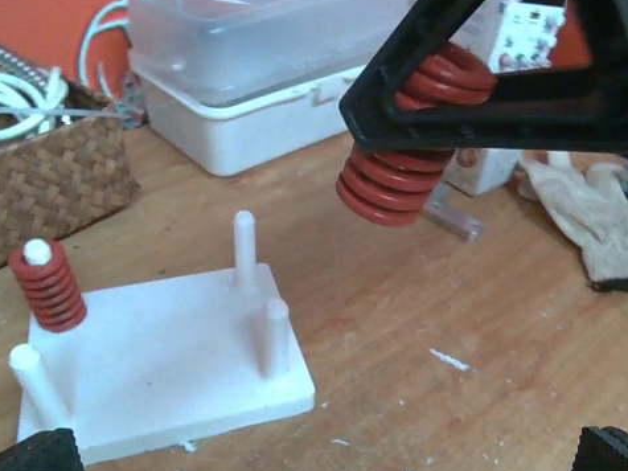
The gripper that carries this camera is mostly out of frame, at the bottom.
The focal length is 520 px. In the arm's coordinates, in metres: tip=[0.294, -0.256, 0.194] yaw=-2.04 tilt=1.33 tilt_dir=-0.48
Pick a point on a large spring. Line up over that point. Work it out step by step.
Large spring: at (399, 168)
Spot straight below the gripper: below the image
Offset right in the image ≈ 0.019 m
Offset up in the image ≈ 0.079 m
Image right, in the arm's axes = (cos(yaw), sin(yaw)) = (cos(-2.04), sin(-2.04)) = (-0.452, -0.892)
Image up, in the arm's axes = (-sin(yaw), cos(yaw)) = (0.892, -0.452)
Move = offset right · image right + offset up · image up = 0.019 · (-0.452, -0.892) + 0.079 · (0.892, -0.452) = (0.062, -0.053) m
Goal = tip + move = (0.294, -0.256) + (0.062, -0.053) = (0.356, -0.309) m
Distance to move = √(0.062² + (-0.053)²) = 0.082 m
Lined up already (within 0.02 m)? 0.082 ≥ 0.02, so no
